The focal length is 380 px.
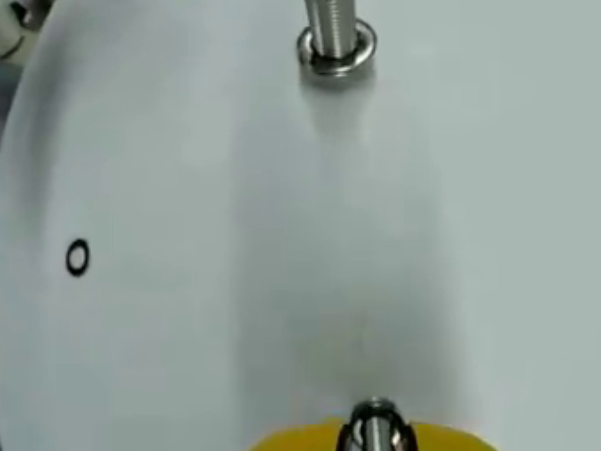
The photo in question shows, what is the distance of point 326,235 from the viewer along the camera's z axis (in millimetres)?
151

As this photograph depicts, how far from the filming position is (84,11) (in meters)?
0.232

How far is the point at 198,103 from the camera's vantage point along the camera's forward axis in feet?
0.589

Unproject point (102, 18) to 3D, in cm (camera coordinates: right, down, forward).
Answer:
(-15.3, -15.5, 22.2)

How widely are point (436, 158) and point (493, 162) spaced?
2.6 cm

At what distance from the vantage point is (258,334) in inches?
5.75

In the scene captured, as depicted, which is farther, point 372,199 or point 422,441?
point 372,199

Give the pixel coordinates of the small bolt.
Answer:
(376,448)

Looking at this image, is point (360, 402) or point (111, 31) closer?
point (360, 402)

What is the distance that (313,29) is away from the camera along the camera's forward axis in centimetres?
14.3

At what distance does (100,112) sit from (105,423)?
16.6 centimetres

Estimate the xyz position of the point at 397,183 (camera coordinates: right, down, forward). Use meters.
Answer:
(0.039, -0.018, 0.151)

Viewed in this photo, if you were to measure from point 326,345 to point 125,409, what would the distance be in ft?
0.334

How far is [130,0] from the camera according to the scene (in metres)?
0.221

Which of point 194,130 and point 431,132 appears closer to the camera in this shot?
point 431,132

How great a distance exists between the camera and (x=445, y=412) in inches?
4.93

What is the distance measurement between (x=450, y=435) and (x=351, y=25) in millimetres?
150

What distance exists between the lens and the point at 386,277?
5.62 inches
